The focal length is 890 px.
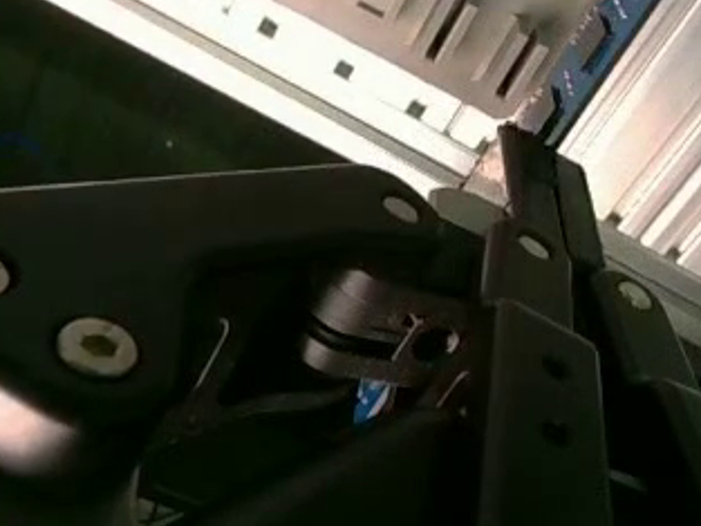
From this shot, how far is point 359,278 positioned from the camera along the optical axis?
0.11 metres

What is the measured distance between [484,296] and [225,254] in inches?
1.30

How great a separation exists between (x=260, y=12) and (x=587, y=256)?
1.047 feet

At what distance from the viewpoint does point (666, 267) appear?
46.2 centimetres

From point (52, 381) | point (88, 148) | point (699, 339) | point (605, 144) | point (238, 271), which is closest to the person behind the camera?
point (52, 381)

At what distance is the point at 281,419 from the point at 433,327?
0.075 ft

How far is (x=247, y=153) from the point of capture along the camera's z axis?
4.446ft

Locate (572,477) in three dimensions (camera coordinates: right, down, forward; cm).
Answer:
(2.1, 2.0, 8.2)

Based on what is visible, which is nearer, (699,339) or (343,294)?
(343,294)

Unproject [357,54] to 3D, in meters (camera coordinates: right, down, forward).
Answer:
(0.004, -0.099, 0.424)

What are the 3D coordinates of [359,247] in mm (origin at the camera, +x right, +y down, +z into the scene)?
(1, -2, 107)

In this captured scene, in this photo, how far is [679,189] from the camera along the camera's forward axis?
43.8 centimetres

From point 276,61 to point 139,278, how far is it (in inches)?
14.24

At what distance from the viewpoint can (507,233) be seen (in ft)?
0.41

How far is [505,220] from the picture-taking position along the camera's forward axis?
0.421 feet

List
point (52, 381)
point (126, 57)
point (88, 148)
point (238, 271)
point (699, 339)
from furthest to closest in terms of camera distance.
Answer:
point (88, 148) > point (126, 57) > point (699, 339) > point (238, 271) > point (52, 381)

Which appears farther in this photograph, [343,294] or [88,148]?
[88,148]

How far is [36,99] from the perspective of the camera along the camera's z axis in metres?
1.35

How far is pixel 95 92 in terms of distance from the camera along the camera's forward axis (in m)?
1.34

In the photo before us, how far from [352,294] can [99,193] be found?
3.3 cm

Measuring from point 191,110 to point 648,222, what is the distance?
982 millimetres

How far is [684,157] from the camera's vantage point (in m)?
0.43

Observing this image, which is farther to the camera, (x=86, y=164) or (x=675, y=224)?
(x=86, y=164)
